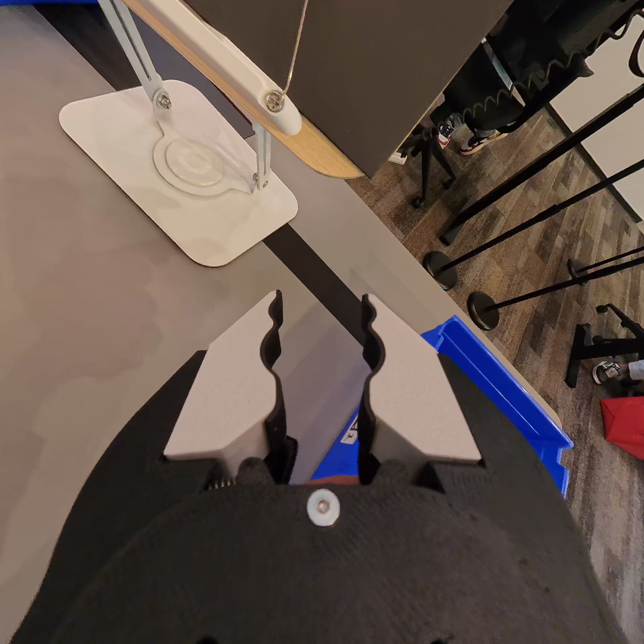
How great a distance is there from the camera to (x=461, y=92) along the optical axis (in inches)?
43.65

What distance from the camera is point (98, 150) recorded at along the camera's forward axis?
28.2 cm

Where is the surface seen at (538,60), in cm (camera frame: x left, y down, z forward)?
(-97.7, -118.1, 121.9)

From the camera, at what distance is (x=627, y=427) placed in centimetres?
171.7

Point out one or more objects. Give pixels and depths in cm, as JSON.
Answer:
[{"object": "counter", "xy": [87, 331], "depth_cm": 24.0}, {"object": "blue bin", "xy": [488, 376], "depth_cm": 31.5}]

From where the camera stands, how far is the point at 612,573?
1.488m

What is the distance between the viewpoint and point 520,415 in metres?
0.324

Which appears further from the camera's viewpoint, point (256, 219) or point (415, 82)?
point (256, 219)

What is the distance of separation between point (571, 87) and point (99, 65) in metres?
4.384

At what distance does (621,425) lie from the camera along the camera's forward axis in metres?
1.747

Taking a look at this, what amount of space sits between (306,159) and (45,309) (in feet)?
0.831

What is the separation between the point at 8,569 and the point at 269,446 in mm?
269

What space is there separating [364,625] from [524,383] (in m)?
0.567

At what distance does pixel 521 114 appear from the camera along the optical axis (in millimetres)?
1273

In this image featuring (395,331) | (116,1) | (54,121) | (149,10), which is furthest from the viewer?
(54,121)

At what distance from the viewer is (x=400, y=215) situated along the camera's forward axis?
5.174ft

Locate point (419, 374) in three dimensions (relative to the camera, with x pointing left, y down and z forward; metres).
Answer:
(-0.030, 0.016, 0.084)
